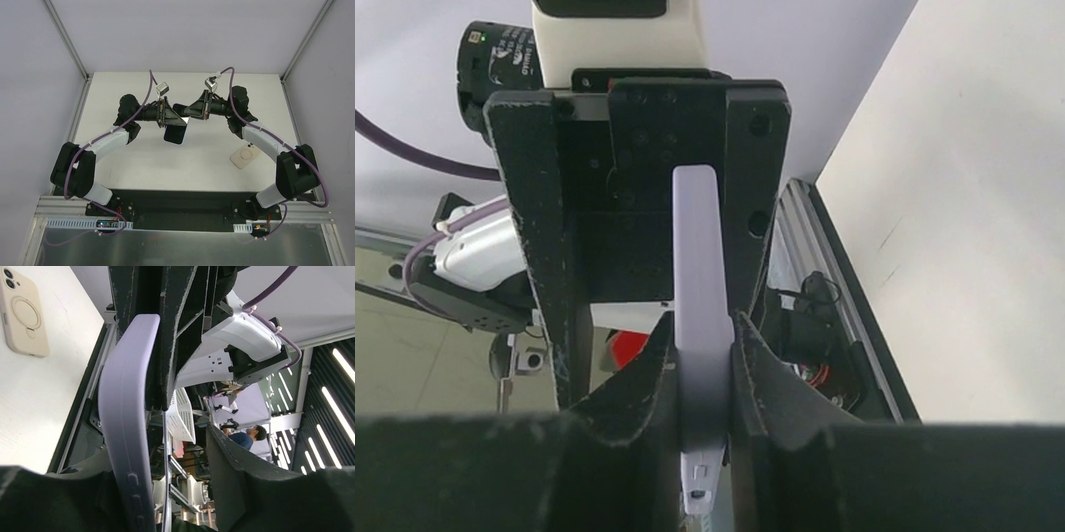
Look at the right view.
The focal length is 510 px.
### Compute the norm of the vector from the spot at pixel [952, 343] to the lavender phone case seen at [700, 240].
around 0.382 m

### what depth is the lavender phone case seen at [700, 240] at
around 0.123 m

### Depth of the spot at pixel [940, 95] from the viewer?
around 0.518 m

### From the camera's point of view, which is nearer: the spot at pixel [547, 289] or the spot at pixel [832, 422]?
the spot at pixel [832, 422]

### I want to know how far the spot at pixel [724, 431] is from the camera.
around 0.109 m

